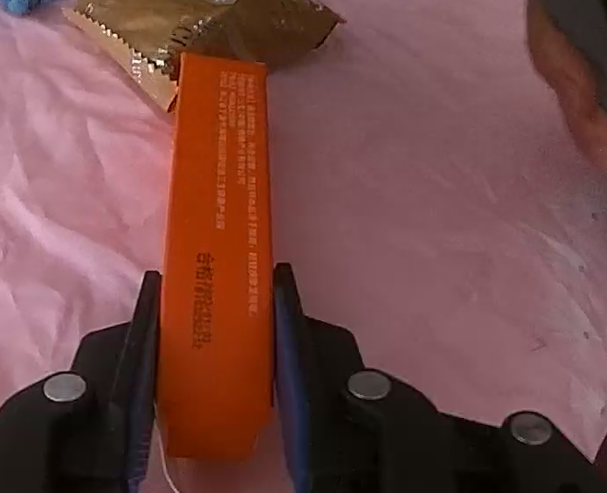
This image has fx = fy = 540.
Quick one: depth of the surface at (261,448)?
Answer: about 4.7 inches
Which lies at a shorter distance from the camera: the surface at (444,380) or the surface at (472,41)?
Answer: the surface at (444,380)
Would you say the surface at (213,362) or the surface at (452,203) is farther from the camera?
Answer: the surface at (452,203)
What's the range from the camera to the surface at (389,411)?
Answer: about 3.1 inches
